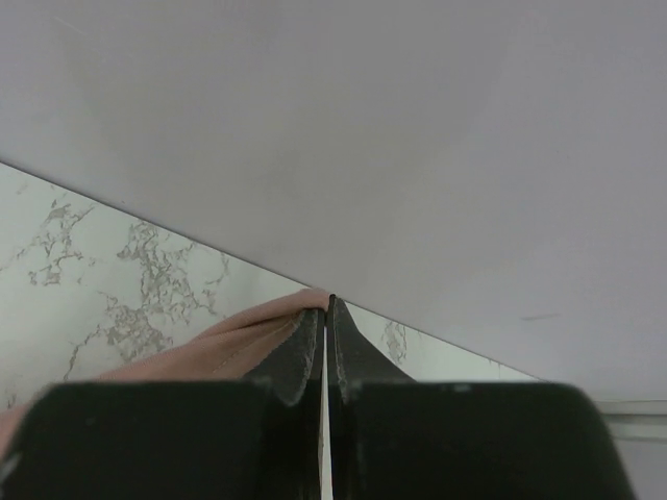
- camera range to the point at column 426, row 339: 29.5 cm
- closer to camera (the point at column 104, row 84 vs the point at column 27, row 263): the point at column 104, row 84
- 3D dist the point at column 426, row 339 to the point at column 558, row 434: 27.3 cm
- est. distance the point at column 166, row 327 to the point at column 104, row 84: 11.7 cm
